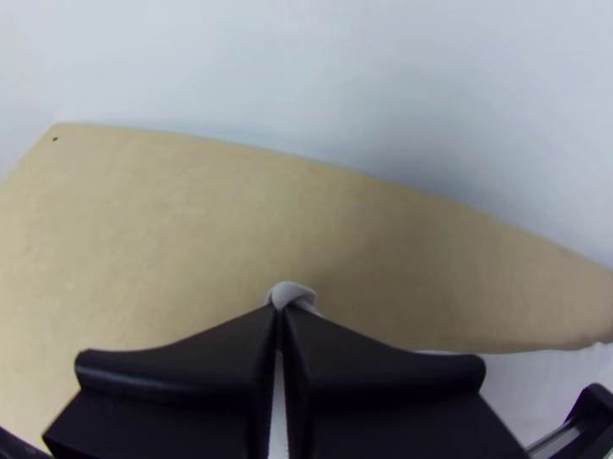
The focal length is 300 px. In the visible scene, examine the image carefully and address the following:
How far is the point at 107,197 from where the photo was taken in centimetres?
16.5

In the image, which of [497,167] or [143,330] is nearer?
[143,330]

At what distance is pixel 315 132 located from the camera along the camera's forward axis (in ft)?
0.754

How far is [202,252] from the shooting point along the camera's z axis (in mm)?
159

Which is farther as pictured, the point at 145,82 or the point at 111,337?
the point at 145,82

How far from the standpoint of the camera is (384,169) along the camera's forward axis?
25.5 centimetres

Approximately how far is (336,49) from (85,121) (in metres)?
0.236

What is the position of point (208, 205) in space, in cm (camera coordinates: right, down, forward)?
(-6.2, -1.6, 18.0)

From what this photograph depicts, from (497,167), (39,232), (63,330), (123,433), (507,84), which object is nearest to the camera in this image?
(123,433)

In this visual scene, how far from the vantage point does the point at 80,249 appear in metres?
0.138

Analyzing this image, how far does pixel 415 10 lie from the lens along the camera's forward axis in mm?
142

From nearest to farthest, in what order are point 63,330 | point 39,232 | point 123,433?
1. point 123,433
2. point 63,330
3. point 39,232

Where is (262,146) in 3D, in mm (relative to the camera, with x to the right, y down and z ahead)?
(-36, -70, 241)

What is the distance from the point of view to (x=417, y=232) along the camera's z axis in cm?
20.7

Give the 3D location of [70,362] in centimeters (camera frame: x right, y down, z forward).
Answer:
(-11.6, 6.8, 10.0)

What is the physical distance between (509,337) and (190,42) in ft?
1.023

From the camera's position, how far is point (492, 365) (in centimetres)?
15.1

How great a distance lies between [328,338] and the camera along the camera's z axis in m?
0.065

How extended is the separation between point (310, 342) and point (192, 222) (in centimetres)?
13.3

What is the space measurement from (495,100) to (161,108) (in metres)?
0.275

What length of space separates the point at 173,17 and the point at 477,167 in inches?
11.05

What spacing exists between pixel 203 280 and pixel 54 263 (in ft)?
0.320

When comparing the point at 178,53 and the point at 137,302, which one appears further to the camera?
the point at 178,53
